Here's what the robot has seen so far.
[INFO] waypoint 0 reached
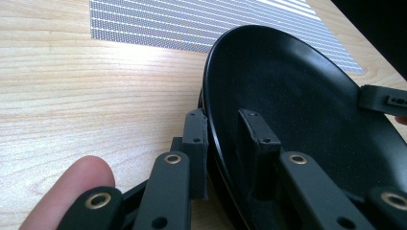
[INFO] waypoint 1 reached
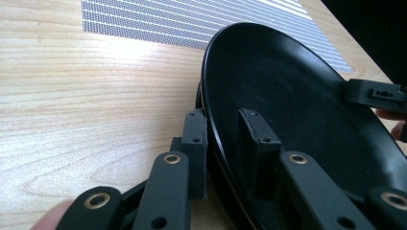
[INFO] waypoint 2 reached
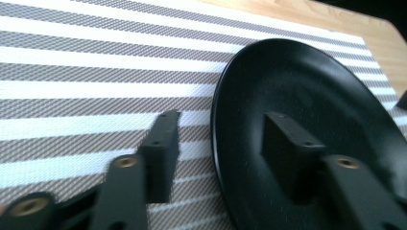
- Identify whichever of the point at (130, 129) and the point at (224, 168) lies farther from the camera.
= point at (130, 129)
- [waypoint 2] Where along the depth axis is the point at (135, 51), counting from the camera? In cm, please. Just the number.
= 15.2
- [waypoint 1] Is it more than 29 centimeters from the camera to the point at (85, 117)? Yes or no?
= no
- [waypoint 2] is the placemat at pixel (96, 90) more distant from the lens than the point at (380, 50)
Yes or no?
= no
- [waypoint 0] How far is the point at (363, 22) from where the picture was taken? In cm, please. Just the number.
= 105.1
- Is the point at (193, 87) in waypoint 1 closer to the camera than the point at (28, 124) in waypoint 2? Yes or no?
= no
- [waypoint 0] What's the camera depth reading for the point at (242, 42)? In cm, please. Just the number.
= 17.6
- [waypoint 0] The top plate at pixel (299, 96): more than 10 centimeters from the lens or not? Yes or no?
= yes
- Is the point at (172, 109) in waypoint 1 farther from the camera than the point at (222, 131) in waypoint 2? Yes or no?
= yes
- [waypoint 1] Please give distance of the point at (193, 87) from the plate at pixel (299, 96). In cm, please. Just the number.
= 11.1
